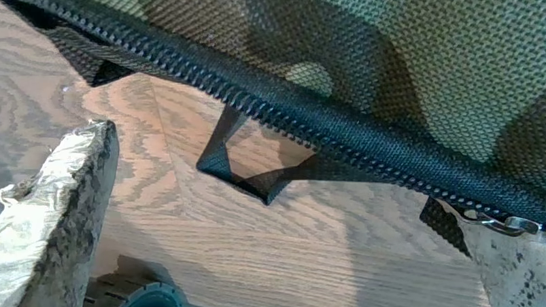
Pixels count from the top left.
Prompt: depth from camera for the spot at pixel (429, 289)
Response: 30.6 cm

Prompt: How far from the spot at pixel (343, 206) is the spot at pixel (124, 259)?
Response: 25.2 cm

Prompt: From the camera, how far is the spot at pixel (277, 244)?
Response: 34.1 cm

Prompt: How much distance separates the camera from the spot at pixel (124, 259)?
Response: 43.8 cm

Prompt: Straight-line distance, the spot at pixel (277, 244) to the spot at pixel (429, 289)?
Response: 11.1 cm

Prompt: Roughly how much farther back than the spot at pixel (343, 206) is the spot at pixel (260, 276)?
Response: 6.5 cm

